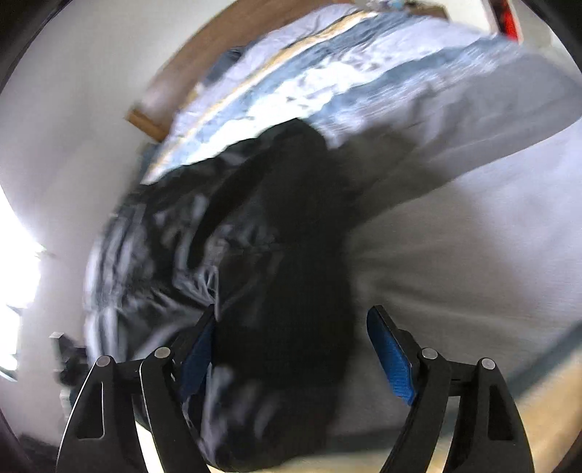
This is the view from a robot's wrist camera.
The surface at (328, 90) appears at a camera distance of 33 cm.
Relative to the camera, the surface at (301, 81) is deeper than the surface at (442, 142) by 27 cm.
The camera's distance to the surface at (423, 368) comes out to 6 cm.
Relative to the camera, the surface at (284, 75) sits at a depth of 54 cm.
